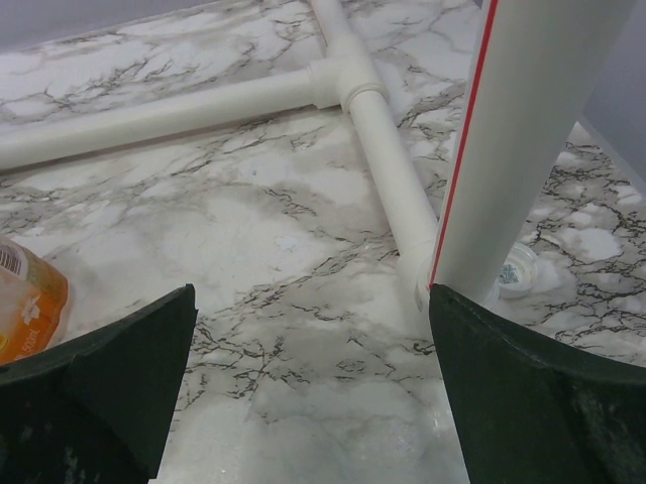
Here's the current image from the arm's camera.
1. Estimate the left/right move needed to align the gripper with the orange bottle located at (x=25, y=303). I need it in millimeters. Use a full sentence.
The side offset from the fingertips to the orange bottle located at (x=25, y=303) works out to 146 millimeters to the left.
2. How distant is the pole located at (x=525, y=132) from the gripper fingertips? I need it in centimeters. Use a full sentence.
From the fingertips, the distance to the pole located at (x=525, y=132) comes to 9.2 centimeters.
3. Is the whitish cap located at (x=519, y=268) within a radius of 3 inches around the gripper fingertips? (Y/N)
N
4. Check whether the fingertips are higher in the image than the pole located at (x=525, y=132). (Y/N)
N.
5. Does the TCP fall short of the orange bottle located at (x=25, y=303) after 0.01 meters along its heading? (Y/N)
Y
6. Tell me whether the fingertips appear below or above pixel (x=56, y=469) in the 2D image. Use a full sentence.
The fingertips appear above pixel (x=56, y=469) in the 2D image.
